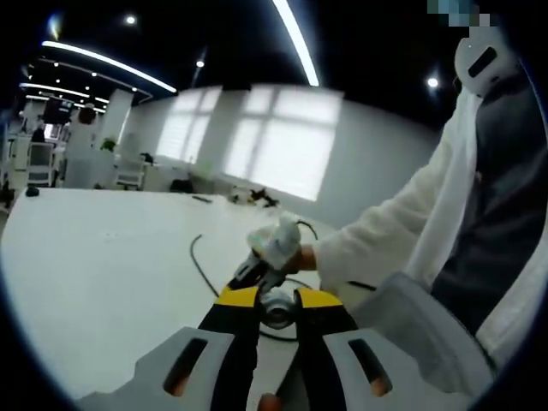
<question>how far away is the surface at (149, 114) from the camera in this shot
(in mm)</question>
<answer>Approximately 3423 mm.</answer>
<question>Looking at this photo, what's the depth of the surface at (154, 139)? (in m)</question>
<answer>Approximately 3.320 m.</answer>
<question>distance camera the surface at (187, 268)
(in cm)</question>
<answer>Approximately 44.1 cm.</answer>
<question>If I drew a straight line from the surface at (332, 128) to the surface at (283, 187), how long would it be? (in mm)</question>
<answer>Approximately 1094 mm.</answer>
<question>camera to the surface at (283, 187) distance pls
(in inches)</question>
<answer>Approximately 98.5 in.</answer>
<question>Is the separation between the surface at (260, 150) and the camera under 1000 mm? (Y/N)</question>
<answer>N.</answer>
